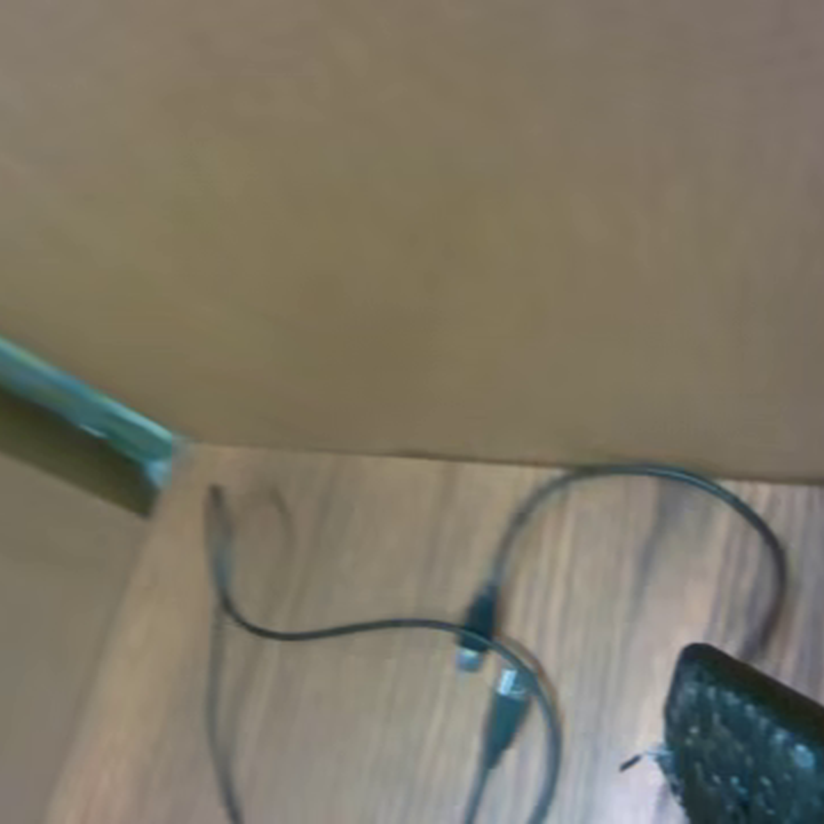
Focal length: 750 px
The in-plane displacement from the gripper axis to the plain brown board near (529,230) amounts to 6.5 cm to the right and 2.7 cm up.
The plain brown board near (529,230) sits 17.0 cm from the gripper's fingertips.
